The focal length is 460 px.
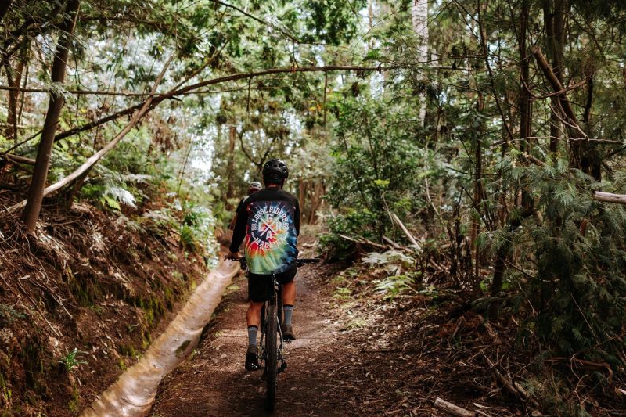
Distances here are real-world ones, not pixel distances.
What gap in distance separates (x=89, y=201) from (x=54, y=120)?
9.69 feet

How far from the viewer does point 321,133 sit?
24.1 metres

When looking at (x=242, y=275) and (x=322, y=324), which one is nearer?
(x=322, y=324)

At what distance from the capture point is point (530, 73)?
20.9ft

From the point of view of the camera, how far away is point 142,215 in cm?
1105

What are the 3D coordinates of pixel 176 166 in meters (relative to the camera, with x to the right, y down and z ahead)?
(-4.37, -1.35, 14.92)

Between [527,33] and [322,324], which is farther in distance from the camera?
[322,324]

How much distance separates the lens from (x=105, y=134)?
1012 centimetres

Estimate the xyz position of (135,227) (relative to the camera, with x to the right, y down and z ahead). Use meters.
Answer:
(-3.62, 0.39, 9.50)

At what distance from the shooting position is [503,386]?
4015mm

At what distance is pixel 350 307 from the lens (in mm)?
8721

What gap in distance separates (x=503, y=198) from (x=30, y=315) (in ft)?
17.2

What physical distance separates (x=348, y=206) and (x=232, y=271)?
5.13 metres

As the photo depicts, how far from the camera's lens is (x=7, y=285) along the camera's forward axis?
4.93 meters

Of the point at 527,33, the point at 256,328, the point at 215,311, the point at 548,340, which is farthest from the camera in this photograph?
the point at 215,311

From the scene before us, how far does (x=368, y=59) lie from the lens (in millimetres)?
5847

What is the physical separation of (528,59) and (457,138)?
1337mm

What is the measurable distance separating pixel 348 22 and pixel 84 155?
5.89 meters

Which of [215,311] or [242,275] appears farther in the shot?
[242,275]

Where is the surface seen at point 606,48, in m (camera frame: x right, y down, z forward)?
(3.32, -1.80, 5.14)

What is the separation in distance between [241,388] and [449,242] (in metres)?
4.13

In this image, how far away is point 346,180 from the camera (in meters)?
12.3

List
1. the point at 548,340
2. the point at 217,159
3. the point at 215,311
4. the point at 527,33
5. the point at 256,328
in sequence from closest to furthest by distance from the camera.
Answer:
1. the point at 548,340
2. the point at 256,328
3. the point at 527,33
4. the point at 215,311
5. the point at 217,159
